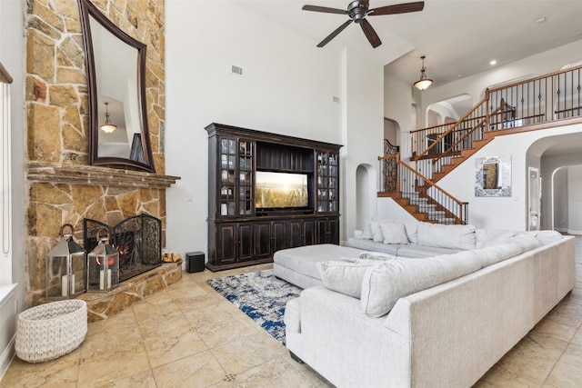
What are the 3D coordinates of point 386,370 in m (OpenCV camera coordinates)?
(0.47, 0.86, 1.34)

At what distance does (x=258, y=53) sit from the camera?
584 centimetres

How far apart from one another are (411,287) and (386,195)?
6.62 meters

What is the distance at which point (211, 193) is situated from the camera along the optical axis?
491 cm

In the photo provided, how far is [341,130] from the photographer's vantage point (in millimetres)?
7293

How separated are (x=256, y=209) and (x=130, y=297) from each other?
8.90 feet

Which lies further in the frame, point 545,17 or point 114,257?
point 545,17

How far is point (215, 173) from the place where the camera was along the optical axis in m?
4.73

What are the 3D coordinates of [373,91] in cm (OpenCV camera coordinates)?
(237, -296, 792)

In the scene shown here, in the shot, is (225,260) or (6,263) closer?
(6,263)

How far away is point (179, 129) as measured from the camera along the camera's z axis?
15.7ft

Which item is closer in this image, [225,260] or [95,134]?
[95,134]

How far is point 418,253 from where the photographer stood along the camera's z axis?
421 centimetres

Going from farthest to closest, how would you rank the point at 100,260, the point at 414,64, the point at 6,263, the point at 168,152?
the point at 414,64 → the point at 168,152 → the point at 100,260 → the point at 6,263

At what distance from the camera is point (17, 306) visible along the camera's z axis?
94.2 inches

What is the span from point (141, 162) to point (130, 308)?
6.48ft

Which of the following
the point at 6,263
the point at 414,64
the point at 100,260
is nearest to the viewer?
the point at 6,263

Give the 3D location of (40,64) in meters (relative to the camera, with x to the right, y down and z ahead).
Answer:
(-2.63, -1.36, 2.88)

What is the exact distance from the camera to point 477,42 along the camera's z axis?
7.52 m

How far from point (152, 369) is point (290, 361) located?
1009 mm

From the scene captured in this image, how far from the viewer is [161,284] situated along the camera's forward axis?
366 centimetres

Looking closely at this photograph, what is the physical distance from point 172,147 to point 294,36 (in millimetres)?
3937

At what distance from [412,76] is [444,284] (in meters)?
9.83
